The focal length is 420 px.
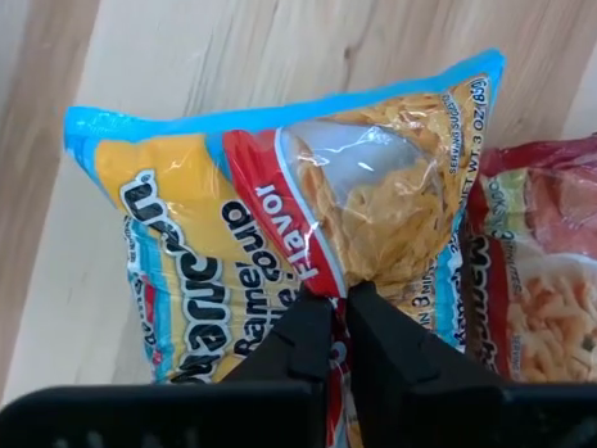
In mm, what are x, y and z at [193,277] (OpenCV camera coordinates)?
(-31, 16, 121)

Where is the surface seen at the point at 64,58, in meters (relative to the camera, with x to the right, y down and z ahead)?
(-0.092, -0.065, 0.162)

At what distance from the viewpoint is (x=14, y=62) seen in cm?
16.4

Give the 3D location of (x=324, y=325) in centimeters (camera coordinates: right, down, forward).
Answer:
(0.5, 1.9, 7.8)

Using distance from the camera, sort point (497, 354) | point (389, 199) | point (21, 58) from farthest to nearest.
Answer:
point (21, 58)
point (497, 354)
point (389, 199)

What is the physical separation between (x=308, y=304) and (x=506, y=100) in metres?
0.110

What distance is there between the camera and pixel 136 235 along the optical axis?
123 millimetres

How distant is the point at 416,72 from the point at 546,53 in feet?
0.147

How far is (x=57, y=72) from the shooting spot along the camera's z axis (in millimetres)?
162

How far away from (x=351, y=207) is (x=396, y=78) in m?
0.071

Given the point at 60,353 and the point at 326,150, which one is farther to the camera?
the point at 60,353

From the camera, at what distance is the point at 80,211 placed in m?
0.165

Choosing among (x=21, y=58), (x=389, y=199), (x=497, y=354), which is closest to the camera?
(x=389, y=199)

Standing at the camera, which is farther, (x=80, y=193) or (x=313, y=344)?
(x=80, y=193)

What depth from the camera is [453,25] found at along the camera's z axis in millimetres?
147

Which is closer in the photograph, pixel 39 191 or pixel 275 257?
pixel 275 257

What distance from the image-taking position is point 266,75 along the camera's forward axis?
0.155 meters

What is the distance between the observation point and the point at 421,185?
107mm

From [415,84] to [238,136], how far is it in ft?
0.175

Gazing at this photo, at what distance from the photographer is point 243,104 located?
0.512ft

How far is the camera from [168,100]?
0.159 metres

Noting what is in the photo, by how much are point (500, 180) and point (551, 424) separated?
10.0 centimetres

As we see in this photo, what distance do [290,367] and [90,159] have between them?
9.6 cm
